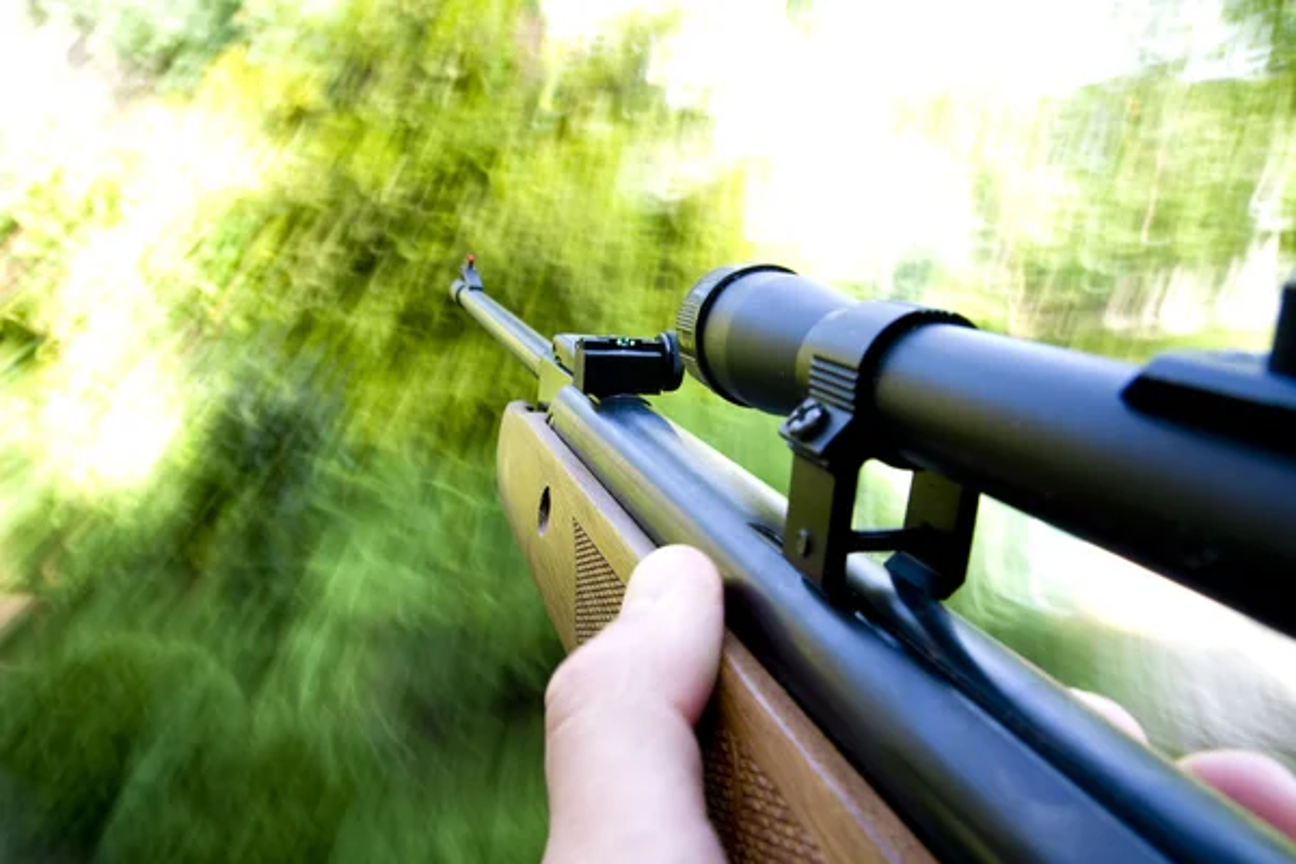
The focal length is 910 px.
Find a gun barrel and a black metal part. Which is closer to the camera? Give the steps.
Gun barrel: pixel (500, 322), depth ≈ 54.5 cm
Black metal part: pixel (854, 441), depth ≈ 19.0 cm
Depths: 19.0 < 54.5
Closer to the camera: black metal part
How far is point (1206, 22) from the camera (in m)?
0.487
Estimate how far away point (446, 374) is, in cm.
70.9
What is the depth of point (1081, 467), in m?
0.142
